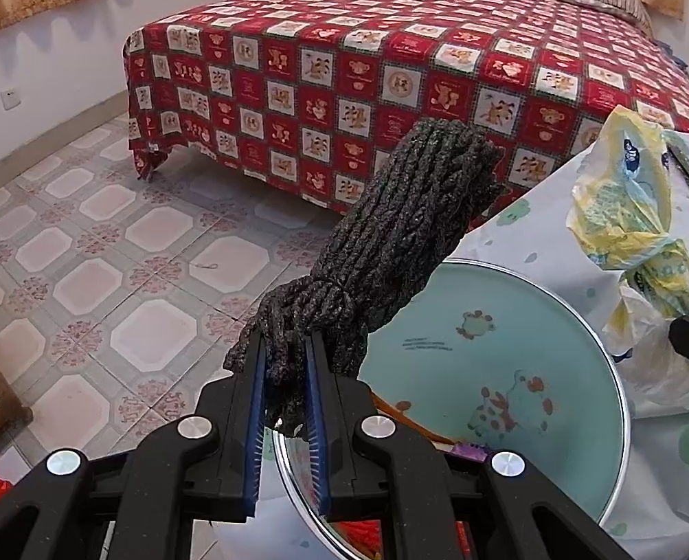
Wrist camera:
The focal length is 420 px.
point (137, 296) vs point (416, 448) closest = Point (416, 448)
depth order point (66, 48) vs point (299, 150) - farther = Point (66, 48)
farther object (point (548, 95) | point (179, 386)) = Point (179, 386)
point (55, 310) camera depth = 988 mm
